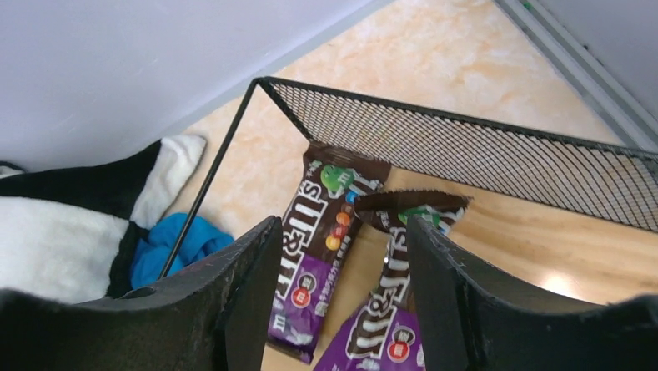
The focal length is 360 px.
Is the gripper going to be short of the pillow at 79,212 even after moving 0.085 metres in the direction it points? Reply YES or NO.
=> YES.
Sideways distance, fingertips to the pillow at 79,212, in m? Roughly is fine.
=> 0.29 metres left, more or less.
